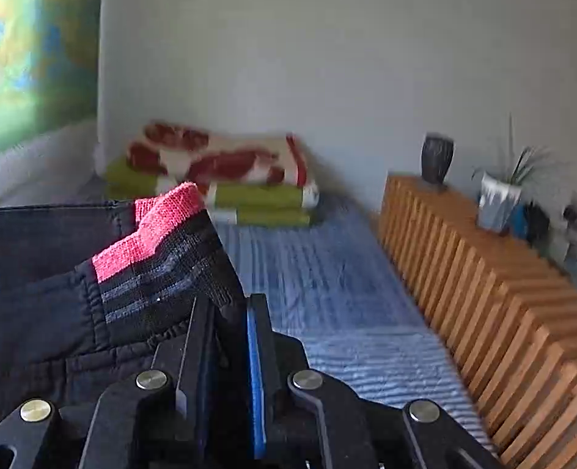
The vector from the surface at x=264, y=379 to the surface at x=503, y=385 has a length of 0.81m.
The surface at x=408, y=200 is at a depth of 1.24m.
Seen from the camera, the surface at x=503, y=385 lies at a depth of 0.66m.
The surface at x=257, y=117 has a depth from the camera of 1.87m.
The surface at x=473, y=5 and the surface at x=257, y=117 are 1.48m apart.
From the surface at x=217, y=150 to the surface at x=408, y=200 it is 0.82m.
